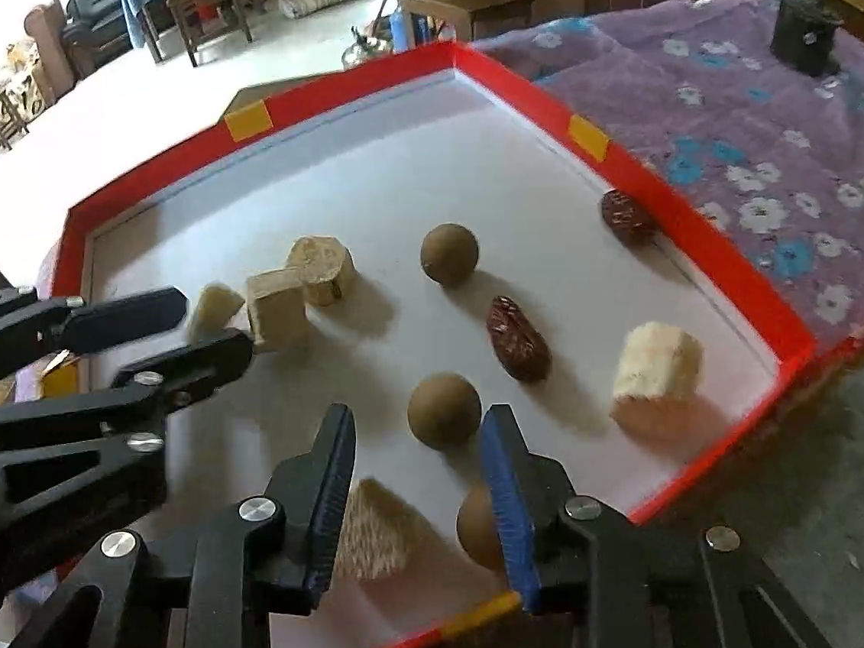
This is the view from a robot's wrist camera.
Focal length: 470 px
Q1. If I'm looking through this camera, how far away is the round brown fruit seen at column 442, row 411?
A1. It's 5.2 inches away.

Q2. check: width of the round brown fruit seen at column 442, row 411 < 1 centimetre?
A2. no

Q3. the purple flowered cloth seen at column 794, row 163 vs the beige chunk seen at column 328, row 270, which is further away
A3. The purple flowered cloth is deeper.

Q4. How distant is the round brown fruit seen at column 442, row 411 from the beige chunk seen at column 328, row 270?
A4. Just about 2.8 inches.

